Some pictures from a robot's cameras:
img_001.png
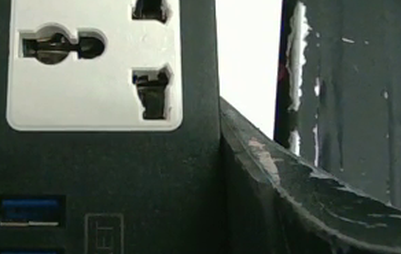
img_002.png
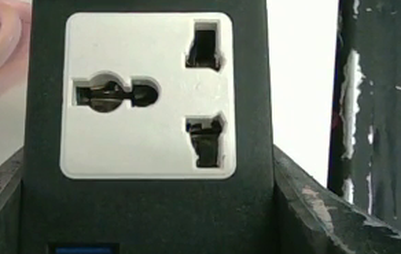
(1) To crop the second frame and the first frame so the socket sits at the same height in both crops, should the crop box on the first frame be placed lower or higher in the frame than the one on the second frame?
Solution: Higher
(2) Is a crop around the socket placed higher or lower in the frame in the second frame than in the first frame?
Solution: Lower
